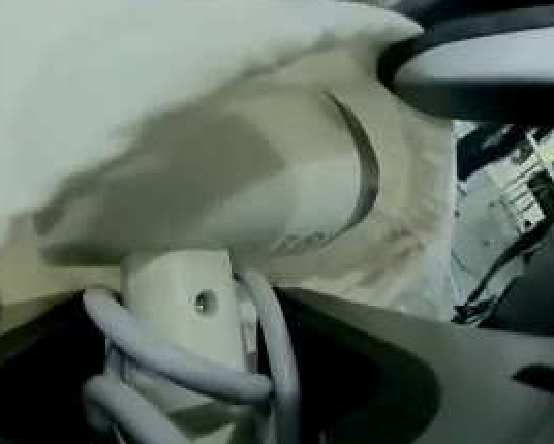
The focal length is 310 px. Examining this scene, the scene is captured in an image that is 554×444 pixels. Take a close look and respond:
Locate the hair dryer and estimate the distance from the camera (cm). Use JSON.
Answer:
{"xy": [275, 170], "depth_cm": 9.1}

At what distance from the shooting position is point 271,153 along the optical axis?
89mm

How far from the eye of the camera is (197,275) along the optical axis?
0.085m

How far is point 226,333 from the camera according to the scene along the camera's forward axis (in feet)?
0.276

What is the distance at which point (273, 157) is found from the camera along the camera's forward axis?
0.089 metres

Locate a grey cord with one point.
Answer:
[172,364]

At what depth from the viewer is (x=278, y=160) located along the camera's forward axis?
0.090 metres
